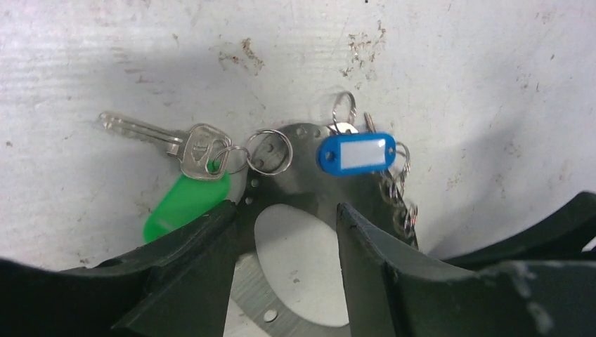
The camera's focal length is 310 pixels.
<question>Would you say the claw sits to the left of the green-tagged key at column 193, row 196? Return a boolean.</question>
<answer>false</answer>
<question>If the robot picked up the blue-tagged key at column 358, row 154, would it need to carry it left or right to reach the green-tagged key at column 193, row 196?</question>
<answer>left</answer>
